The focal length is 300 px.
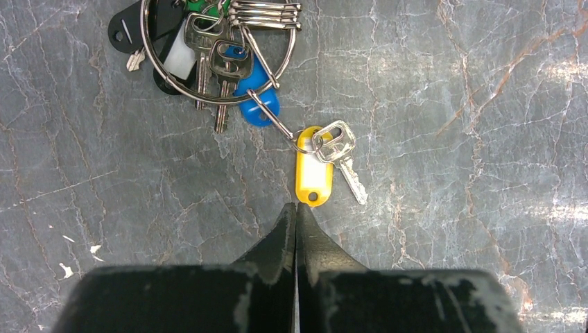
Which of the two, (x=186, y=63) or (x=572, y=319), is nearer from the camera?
(x=186, y=63)

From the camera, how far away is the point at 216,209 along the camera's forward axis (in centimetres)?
18.8

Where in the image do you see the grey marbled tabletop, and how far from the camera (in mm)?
[451,104], 178 mm

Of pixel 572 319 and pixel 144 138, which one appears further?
pixel 572 319

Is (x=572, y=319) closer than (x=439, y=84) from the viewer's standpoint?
No

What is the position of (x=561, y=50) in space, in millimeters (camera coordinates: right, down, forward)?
(153, -68, 173)

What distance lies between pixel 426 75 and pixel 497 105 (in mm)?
47

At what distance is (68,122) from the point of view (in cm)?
17.8

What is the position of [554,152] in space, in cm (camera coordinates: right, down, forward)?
(15.7, -0.9, 18.3)

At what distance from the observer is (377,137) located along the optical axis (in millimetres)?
181

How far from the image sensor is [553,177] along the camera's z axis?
185 mm

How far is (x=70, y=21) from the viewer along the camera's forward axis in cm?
16.9

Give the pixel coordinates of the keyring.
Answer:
(161, 71)

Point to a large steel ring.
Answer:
(227,100)

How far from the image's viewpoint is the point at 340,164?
0.593 feet

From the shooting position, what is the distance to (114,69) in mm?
173

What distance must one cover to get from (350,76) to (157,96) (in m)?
0.114

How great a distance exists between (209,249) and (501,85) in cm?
20.5

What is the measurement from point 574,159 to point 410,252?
11.5 cm

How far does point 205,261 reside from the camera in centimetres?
19.3
